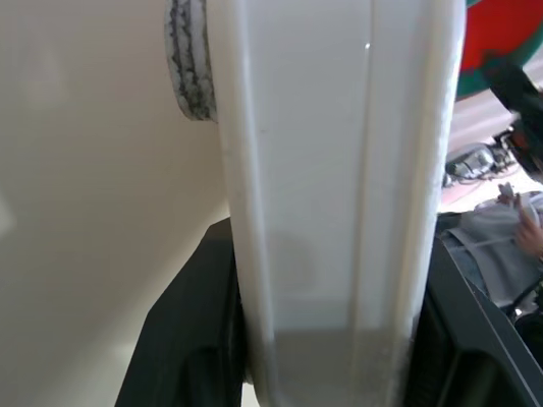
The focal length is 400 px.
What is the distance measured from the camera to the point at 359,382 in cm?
6.7

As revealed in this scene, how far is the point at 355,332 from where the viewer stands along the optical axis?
0.204ft

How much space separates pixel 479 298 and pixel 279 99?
44mm

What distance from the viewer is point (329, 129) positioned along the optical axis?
56mm

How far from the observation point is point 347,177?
5.7cm

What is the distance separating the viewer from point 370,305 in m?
0.060

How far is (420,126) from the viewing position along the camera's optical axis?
0.056 m

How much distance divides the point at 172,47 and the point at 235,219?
0.028 m

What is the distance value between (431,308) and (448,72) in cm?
3.5

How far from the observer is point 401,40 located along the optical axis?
2.13 inches

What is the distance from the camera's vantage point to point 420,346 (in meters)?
0.063

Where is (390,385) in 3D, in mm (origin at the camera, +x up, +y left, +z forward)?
(-30, -20, 67)

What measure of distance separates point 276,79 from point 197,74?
13 millimetres

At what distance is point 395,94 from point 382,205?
0.051 feet

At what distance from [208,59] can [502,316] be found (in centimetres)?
5.9

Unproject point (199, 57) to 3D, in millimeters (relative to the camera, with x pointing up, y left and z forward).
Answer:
(22, 11, 60)

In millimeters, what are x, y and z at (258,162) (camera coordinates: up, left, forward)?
(6, 2, 57)

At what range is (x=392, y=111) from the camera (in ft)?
0.182
